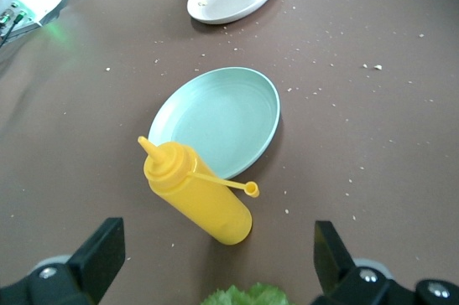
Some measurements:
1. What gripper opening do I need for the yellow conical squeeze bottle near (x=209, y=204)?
4.3 cm.
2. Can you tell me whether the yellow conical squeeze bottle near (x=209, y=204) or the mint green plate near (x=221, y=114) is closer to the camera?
The yellow conical squeeze bottle.
